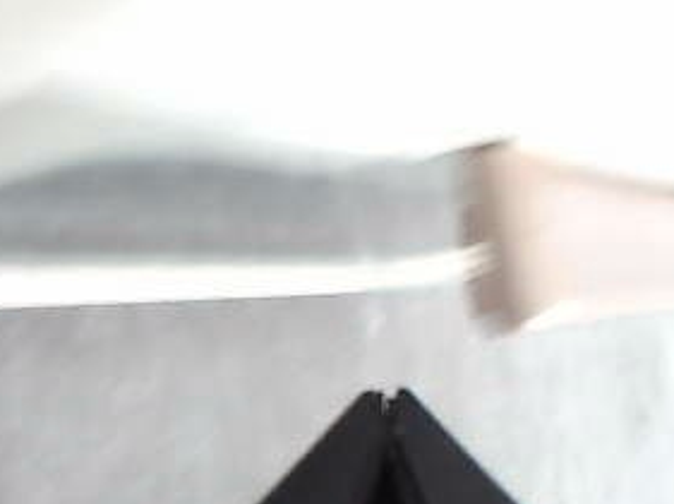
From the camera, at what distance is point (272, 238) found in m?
0.436

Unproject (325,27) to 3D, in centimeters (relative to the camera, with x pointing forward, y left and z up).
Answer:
(19.2, 0.2, 4.0)

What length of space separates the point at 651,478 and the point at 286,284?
43.7 cm

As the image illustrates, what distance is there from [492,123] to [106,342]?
162 millimetres

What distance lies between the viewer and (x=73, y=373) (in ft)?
1.111

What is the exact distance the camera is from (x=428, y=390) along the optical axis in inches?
20.47

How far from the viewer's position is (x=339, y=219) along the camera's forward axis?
47.9 cm

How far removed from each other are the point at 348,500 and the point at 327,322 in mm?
357

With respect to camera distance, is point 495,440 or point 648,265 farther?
point 495,440

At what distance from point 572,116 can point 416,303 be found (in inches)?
12.43

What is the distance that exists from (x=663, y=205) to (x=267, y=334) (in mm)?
229

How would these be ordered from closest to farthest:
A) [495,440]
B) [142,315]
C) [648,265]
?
[648,265] < [142,315] < [495,440]

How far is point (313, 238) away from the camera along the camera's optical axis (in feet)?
1.511

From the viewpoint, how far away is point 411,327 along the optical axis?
1.698 ft

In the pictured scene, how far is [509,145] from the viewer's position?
169mm

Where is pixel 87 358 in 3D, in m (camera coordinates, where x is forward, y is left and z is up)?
(0.344, 0.077, -0.033)

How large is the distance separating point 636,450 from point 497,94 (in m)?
0.584

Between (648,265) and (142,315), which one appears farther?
(142,315)

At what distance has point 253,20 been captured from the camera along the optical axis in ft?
0.604

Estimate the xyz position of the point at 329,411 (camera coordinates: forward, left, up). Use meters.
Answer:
(0.450, 0.003, -0.065)

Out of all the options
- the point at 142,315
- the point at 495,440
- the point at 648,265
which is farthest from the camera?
the point at 495,440

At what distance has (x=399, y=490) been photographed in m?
0.108
